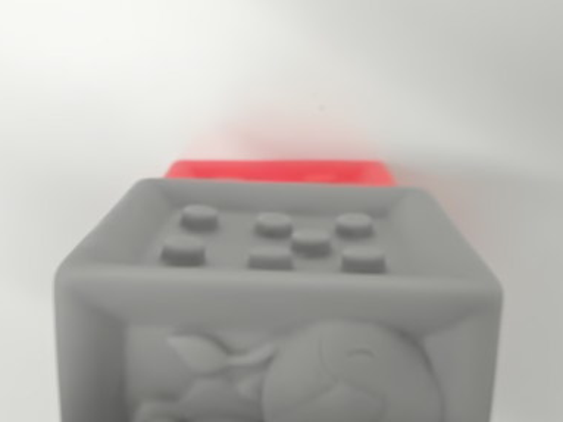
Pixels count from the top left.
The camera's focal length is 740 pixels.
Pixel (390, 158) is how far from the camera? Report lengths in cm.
That's 19.4 centimetres.
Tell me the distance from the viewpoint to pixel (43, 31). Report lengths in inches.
Looks like 7.5 inches.
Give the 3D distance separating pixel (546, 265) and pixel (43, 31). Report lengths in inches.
About 5.7 inches, straight-line.
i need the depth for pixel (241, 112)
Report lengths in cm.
I'd estimate 19.3 centimetres.
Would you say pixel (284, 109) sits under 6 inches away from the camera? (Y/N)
N.
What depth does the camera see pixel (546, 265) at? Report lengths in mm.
200 millimetres or so.
